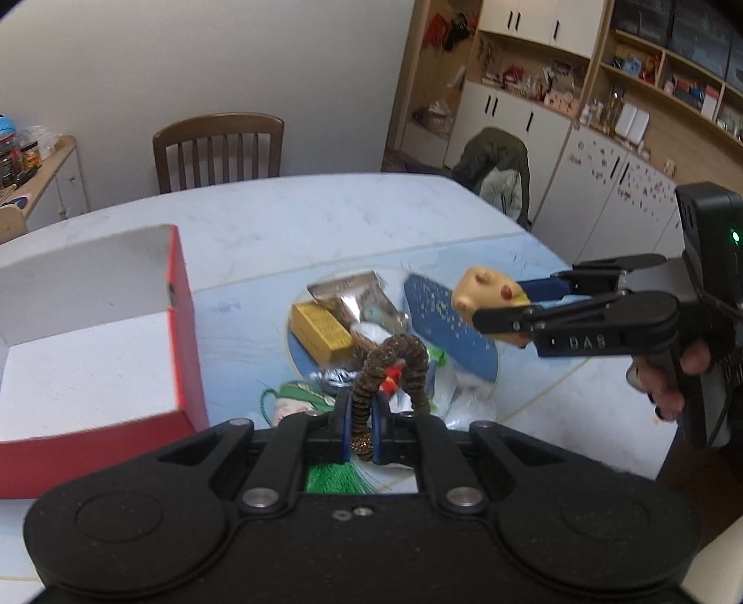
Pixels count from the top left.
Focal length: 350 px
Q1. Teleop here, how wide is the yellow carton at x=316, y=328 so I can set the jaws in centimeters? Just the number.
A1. 4.1

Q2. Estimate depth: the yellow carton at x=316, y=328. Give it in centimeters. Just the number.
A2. 31.8

